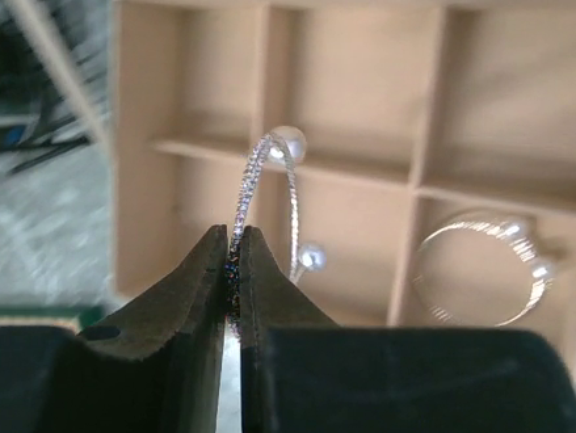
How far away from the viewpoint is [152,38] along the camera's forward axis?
0.899 ft

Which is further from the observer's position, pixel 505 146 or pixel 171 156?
pixel 171 156

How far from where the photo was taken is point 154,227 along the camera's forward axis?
31.1 cm

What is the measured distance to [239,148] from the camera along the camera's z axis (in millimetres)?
292

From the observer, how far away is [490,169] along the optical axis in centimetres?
24.8

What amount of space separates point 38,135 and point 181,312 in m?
0.328

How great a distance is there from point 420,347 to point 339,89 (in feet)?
0.810

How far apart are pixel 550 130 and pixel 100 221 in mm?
284

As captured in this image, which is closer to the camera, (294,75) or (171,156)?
(294,75)

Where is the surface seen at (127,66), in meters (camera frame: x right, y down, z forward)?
(-0.084, -0.079, 0.261)

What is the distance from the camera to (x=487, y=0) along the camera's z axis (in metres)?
0.192

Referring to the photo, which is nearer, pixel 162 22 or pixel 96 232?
pixel 162 22

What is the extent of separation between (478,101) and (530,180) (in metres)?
0.043

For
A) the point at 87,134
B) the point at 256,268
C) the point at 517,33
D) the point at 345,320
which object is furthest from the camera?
the point at 87,134

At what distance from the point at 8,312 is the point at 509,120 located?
0.395m

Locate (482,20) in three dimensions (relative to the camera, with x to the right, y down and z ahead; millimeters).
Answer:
(88, -89, 234)

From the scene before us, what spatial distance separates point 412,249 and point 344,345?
234mm

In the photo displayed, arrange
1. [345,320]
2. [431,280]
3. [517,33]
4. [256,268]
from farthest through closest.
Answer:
[345,320]
[431,280]
[517,33]
[256,268]

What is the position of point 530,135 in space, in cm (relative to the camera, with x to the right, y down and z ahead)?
(10.9, -3.7, 23.8)

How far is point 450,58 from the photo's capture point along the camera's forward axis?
0.240m

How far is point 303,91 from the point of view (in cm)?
27.7

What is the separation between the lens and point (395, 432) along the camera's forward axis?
0.103ft

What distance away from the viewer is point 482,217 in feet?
0.819
